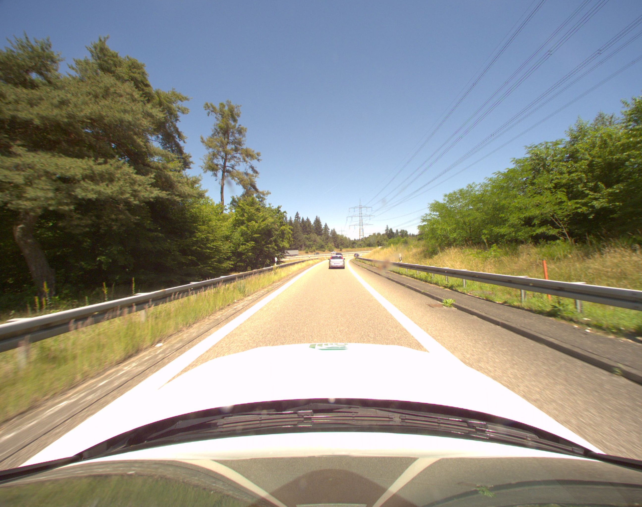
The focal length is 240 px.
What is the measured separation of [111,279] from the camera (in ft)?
33.0

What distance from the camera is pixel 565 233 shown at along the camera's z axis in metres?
13.6

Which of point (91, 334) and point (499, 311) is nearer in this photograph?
point (91, 334)

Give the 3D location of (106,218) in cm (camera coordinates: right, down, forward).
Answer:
(-825, -124, 905)

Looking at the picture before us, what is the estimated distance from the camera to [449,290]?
28.2ft

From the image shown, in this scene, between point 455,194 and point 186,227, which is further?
point 455,194

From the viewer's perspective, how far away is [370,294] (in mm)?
9138

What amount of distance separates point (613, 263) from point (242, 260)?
836 inches

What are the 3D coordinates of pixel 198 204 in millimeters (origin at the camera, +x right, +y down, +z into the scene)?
(-7878, -2945, 14907)

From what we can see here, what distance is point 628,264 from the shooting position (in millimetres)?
6910

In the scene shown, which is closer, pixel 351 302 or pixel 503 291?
pixel 351 302

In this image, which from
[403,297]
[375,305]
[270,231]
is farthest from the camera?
[270,231]

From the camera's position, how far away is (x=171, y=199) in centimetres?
1015

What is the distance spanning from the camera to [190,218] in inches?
536

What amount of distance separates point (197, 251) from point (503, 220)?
1925 centimetres

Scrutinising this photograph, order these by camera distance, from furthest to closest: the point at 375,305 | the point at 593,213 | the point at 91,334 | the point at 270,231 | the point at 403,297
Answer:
the point at 270,231
the point at 593,213
the point at 403,297
the point at 375,305
the point at 91,334

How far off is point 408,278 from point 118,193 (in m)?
12.6

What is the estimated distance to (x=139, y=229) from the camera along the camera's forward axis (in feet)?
34.5

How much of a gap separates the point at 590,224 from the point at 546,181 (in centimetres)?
290

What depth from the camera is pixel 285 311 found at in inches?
257

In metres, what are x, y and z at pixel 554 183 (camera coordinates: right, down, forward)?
(13.50, -3.98, 14.16)

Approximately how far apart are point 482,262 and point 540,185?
19.3ft

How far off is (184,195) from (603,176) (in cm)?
2000
